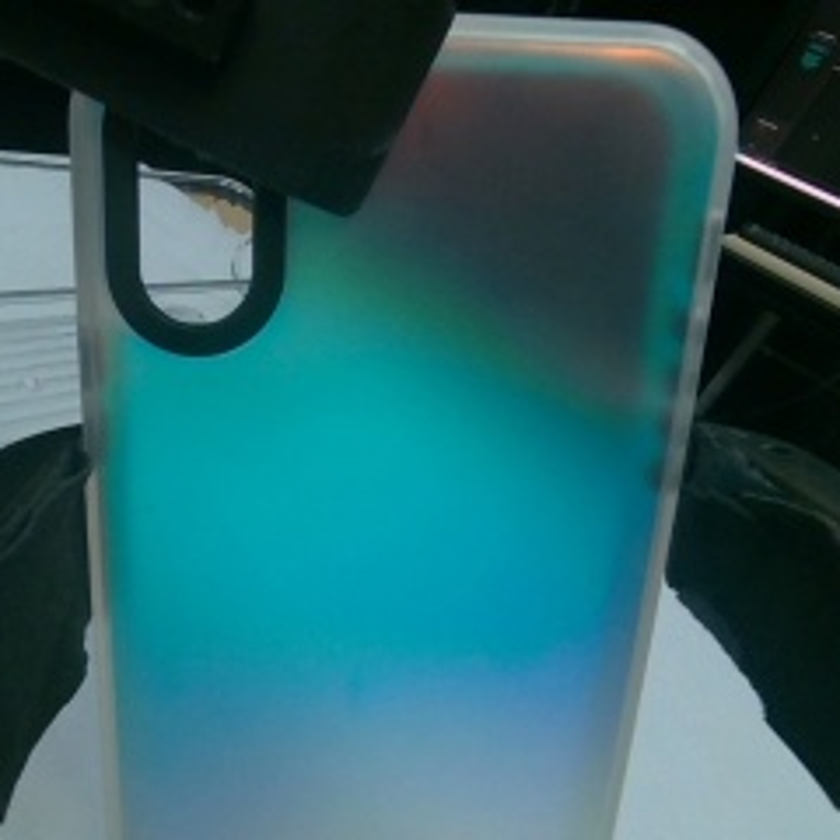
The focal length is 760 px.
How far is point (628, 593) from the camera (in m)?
0.095
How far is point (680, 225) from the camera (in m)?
0.082
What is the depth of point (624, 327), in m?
0.085
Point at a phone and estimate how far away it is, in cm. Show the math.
Position in the image: (386, 449)
Edges: (89, 427), (684, 427)
Size in the image = 684 - 89 = 595 px
Physical size: about 6.9 cm
Distance = focal length * physical size / size in the image = 760 * 6.9 / 595 = 8.8 cm
